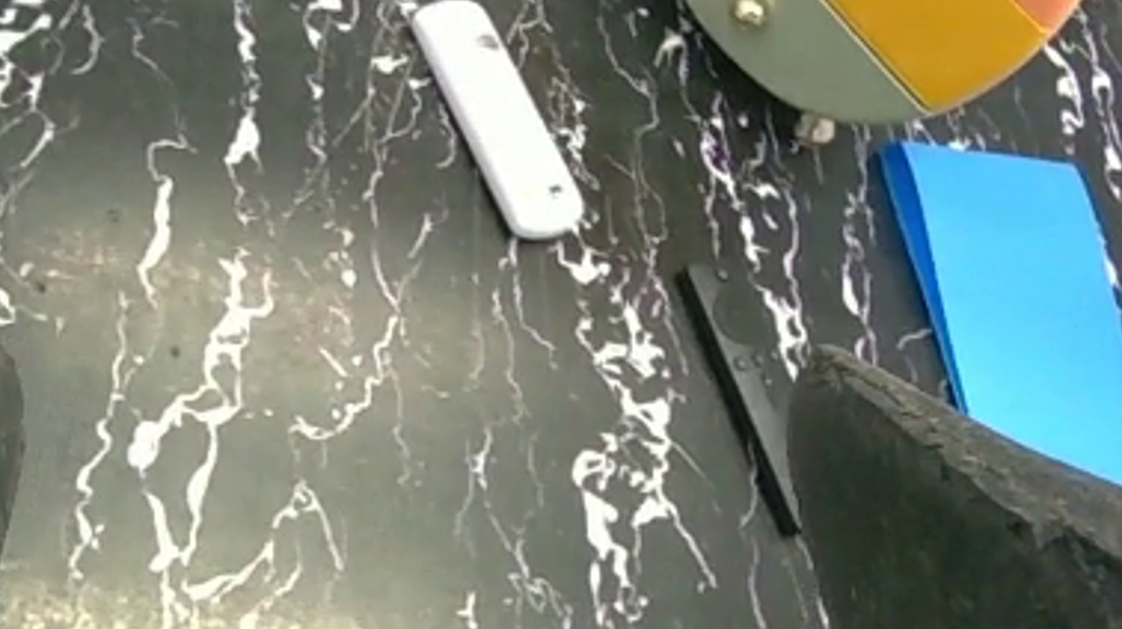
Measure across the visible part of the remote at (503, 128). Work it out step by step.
Physical size ≈ 14.5 cm
Opposite edges: (440, 2), (557, 235)
Apparent size = √((557 − 440)² + (235 − 2)²) = 261 px
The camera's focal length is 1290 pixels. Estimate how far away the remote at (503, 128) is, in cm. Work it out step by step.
Depth = focal length × physical size / apparent size = 1290 × 14.5 / 261 = 71.7 cm
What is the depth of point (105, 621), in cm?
50.1
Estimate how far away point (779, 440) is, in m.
0.680
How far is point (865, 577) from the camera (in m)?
0.127
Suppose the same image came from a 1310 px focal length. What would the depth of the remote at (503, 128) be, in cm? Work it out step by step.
Depth = focal length × physical size / apparent size = 1310 × 14.5 / 261 = 72.8 cm
